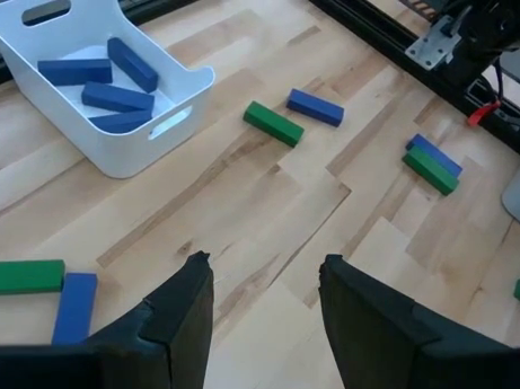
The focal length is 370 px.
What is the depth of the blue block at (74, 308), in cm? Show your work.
True span ≈ 2.5 cm
Edge pixels: (59, 306), (91, 312)
Apparent span = sqrt((91 - 59)^2 + (312 - 306)^2) = 33 px
Depth = focal length * true span / apparent span = 370 * 2.5 / 33 = 28.0 cm
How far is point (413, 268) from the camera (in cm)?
40.3
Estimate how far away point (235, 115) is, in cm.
45.4
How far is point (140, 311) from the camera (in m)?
0.070
